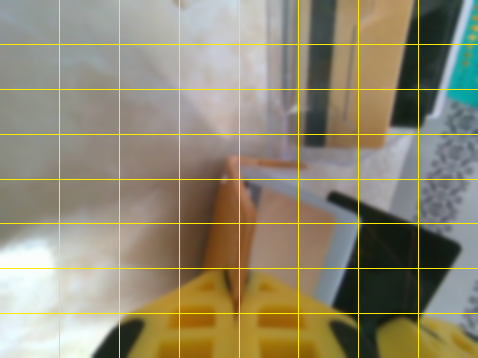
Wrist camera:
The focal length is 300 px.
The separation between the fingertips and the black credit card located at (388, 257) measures 7 centimeters.
